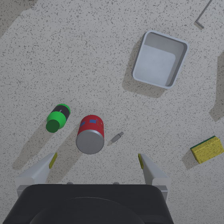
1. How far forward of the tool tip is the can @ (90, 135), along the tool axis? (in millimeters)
Approx. 212 millimeters.
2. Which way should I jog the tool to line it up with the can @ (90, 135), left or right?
The answer is left.
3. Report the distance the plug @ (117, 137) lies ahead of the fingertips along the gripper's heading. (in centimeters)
31.3 centimeters more.
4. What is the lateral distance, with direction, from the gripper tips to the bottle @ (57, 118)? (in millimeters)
116 millimeters to the left, approximately.
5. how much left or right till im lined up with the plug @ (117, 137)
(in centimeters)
3.9 centimeters to the right, more or less.
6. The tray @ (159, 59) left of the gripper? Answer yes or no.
No.
